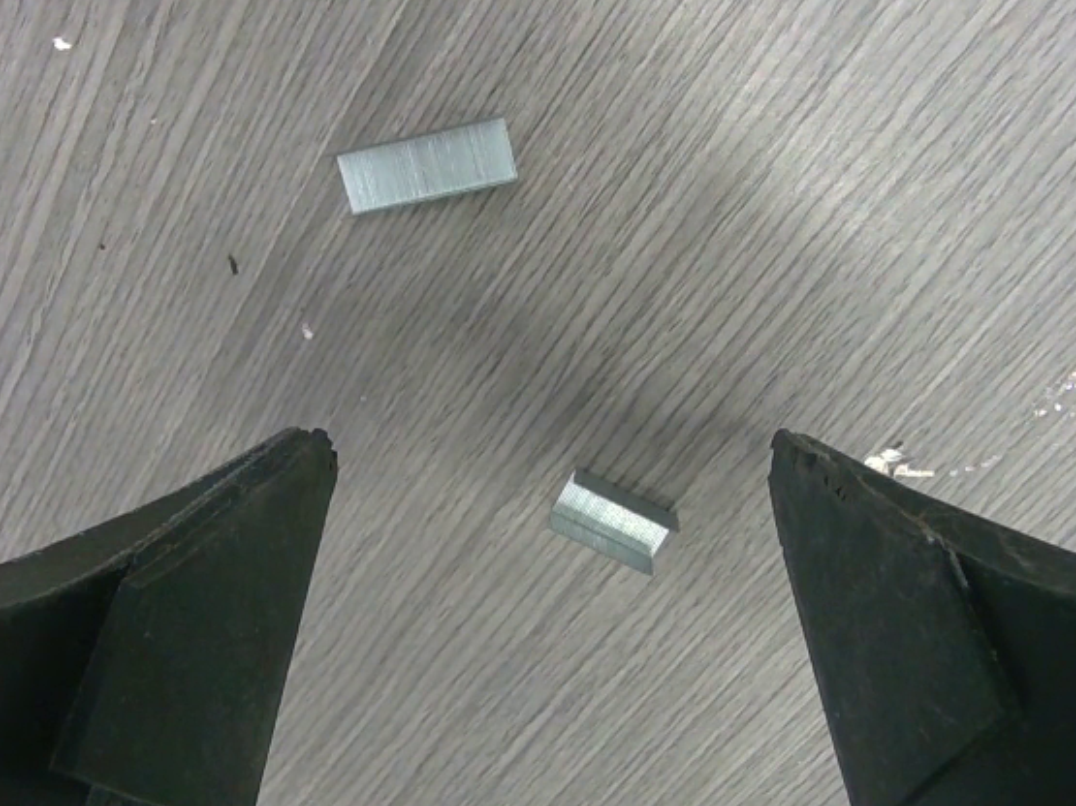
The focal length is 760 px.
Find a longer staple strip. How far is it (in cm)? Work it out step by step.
Position in the image: (466, 157)
Opposite edges: (345, 186), (510, 149)
Size in pixels = sqrt((510 - 345)^2 + (186 - 149)^2) = 169 px
Actual size: about 3.4 cm
Distance from the camera = focal length * actual size / size in pixels = 760 * 3.4 / 169 = 15.3 cm
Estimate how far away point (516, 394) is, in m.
0.16
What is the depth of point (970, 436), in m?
0.16
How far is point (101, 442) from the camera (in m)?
0.17
